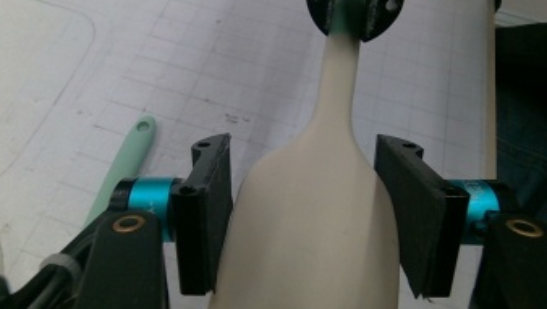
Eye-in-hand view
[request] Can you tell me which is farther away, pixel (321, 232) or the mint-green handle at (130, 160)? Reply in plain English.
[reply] I think the mint-green handle at (130, 160).
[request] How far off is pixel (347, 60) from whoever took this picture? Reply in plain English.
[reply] That's 0.105 m.
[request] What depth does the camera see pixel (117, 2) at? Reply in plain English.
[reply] About 0.256 m from the camera.
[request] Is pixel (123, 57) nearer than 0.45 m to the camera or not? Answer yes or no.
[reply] Yes.
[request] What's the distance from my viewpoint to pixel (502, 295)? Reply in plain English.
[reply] 0.062 m from the camera.
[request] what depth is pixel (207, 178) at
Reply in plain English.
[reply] 0.076 m or so.
